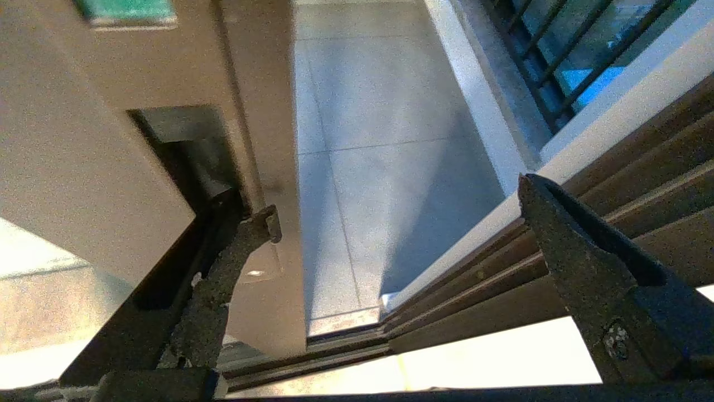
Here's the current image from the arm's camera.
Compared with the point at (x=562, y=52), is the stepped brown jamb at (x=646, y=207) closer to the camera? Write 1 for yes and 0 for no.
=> 1
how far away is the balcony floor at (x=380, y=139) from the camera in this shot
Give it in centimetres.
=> It's about 145.1 centimetres away.
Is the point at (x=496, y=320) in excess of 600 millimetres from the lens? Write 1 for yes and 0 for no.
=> 0
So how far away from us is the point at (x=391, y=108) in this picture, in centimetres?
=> Close to 151.7 centimetres.
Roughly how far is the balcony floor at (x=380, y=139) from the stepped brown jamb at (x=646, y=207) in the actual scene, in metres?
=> About 1.238 metres, straight-line.
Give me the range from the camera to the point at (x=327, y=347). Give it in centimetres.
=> 110.2 centimetres.
